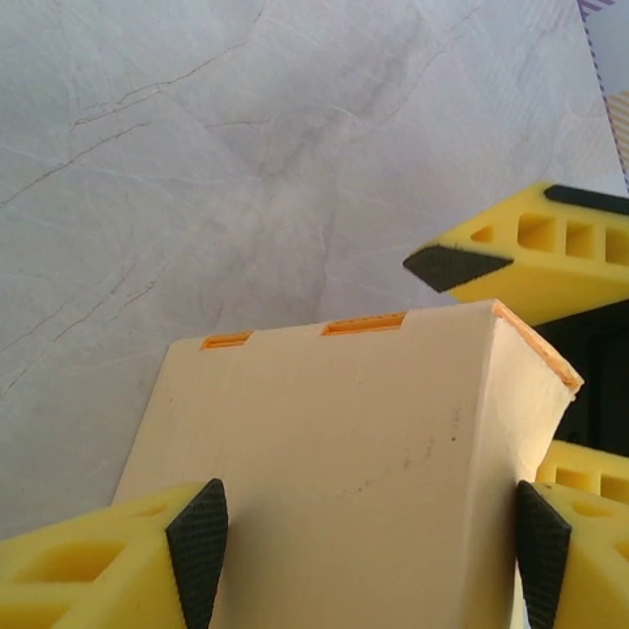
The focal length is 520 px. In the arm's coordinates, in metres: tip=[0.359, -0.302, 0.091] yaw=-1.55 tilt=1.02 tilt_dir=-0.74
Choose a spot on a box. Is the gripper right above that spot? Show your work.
Box: at (345, 446)
Where the gripper would land: (367, 510)
Offset right in the image ≈ -0.009 m
Offset up in the image ≈ 0.012 m
Image right, in the arm's axes = (cos(yaw), sin(yaw)) = (cos(-1.55), sin(-1.55)) = (0.021, -1.000)
Image up, in the arm's axes = (-sin(yaw), cos(yaw)) = (1.000, 0.021)
Move = offset right × image right + offset up × image up = -0.009 × (0.021, -1.000) + 0.012 × (1.000, 0.021) = (0.012, 0.009) m
New position = tip + move = (0.359, -0.302) + (0.012, 0.009) = (0.371, -0.293) m
Distance to move = √(0.012² + 0.009²) = 0.015 m
Lined up (within 0.02 m)? 0.015 < 0.02, so yes
